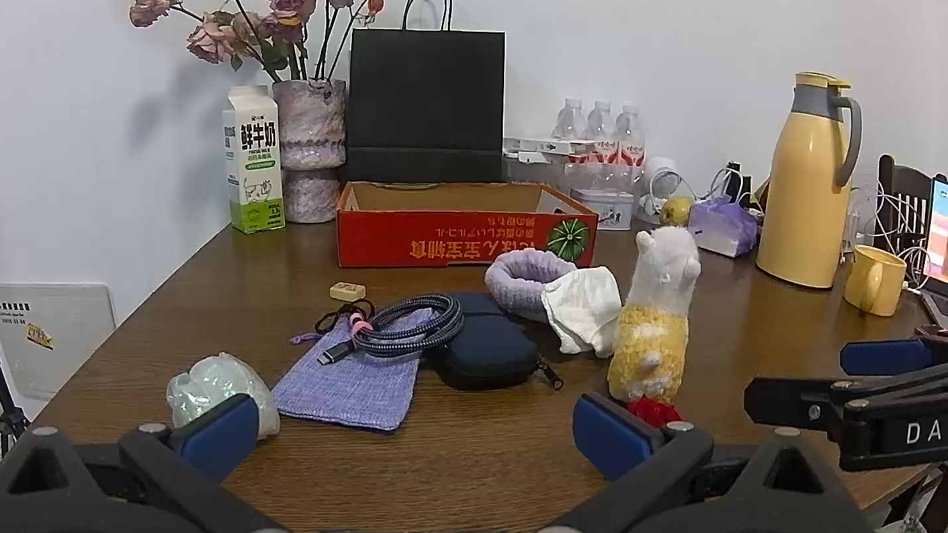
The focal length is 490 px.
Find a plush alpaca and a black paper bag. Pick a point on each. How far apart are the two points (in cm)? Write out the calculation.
Plush alpaca: pixel (658, 319), depth: about 32.6 cm
Black paper bag: pixel (425, 102), depth: about 75.7 cm
Gap in the image plane: about 34.7 cm
Depth gap = 75.7 - 32.6 = 43.1 cm
Distance = sqrt(gap in the image plane^2 + depth gap^2) = sqrt(34.7^2 + 43.1^2) = 55.3 cm
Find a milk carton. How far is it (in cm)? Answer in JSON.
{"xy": [253, 165], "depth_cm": 72.2}
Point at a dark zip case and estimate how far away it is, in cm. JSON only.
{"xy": [485, 352], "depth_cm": 34.8}
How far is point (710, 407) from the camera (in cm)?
31.6
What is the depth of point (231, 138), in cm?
71.1
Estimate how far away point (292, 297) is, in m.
0.508
